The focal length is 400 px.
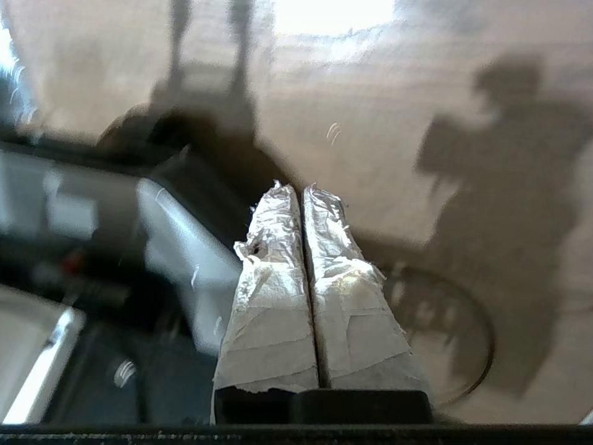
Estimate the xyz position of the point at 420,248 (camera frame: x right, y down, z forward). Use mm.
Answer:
(180, 39, 596)

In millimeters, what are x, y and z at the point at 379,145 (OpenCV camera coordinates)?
(108, -101, 536)

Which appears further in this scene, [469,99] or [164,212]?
[469,99]

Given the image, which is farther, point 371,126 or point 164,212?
point 371,126

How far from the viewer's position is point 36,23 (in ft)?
1.89

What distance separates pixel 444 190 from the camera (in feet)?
1.78

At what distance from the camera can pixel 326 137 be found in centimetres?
54.9

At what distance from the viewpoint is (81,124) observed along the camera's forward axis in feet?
2.10

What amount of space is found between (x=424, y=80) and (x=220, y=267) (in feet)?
1.08

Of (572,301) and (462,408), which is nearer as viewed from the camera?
(572,301)

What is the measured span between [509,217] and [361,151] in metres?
0.21

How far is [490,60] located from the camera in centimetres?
46.2

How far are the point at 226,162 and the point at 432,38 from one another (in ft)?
1.04

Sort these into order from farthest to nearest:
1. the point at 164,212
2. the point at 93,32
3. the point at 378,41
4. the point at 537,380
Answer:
the point at 537,380 → the point at 93,32 → the point at 378,41 → the point at 164,212

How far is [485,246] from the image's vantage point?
1.866ft

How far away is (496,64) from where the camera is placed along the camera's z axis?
1.518ft

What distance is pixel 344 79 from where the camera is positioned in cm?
50.9

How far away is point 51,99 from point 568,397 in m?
0.97

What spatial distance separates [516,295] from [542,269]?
0.06 metres

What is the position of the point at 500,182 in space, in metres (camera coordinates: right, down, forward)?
(0.255, -0.050, 0.520)

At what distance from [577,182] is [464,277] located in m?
0.19

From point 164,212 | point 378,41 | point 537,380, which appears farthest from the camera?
point 537,380

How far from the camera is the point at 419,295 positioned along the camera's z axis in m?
0.64
